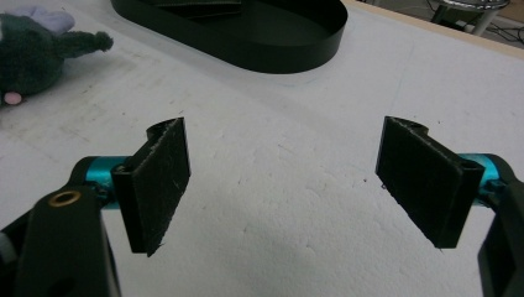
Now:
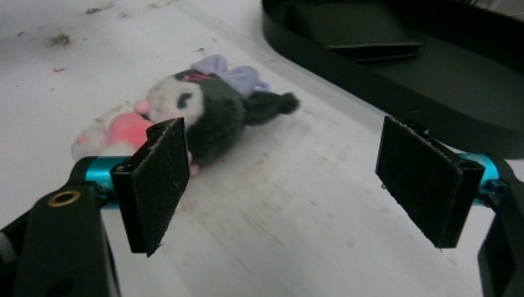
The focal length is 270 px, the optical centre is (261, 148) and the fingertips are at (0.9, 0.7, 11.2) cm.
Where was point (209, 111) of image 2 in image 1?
[8, 38]
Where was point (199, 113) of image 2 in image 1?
out of view
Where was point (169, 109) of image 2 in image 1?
out of view
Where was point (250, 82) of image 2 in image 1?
[60, 22]
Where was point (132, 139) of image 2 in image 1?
out of view
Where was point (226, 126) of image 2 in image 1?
[33, 53]
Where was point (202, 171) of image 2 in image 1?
[26, 101]
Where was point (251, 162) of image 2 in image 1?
[76, 92]
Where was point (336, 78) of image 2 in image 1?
[167, 31]
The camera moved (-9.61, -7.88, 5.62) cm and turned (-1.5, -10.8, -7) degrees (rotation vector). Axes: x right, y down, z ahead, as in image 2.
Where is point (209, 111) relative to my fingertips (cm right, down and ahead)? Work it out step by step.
In image 1: (8, 38)
Lens distortion: small
Without the rotation = (8, 38) rotated by (1.5, 10.8, 7) degrees = (101, 21)
Parallax in x = 101 - 209 = -108 px
Pixels from centre = 101 - 261 = -160 px
Depth = (focal length · move right - pixels from centre · move ahead) / parallax = (270 · (-9.61) - (-160) · 5.62) / (-108) = (-2594.7 - (-899.2)) / (-108) = -1695.5 / (-108) = 15.7 cm
Right of the camera = (x - centre x) · depth / focal length = (209 - 261) · 15.7 / 270 = -3.0 cm
Down from the camera = (y - centre y) · depth / focal length = (111 - 148) · 15.7 / 270 = -2.2 cm
Offset = (right, down, depth) - fingertips = (-3.0, -2.2, 15.7) - (0.9, 0.7, 11.2) = (-3.9, -2.9, 4.5) cm
Would closing now pinch that exact spot? no
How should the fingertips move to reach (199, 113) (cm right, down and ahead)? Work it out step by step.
In image 1: out of view, so can't triangulate
Depth ≈ 15.3 cm
Right of the camera = (x - centre x) · depth / focal length = (199 - 261) · 15.3 / 270 = -3.5 cm
Down from the camera = (y - centre y) · depth / focal length = (113 - 148) · 15.3 / 270 = -2.0 cm
Offset = (right, down, depth) - fingertips = (-3.5, -2.0, 15.3) - (0.9, 0.7, 11.2) = (-4.4, -2.7, 4.1) cm
Would closing now pinch that exact spot? no
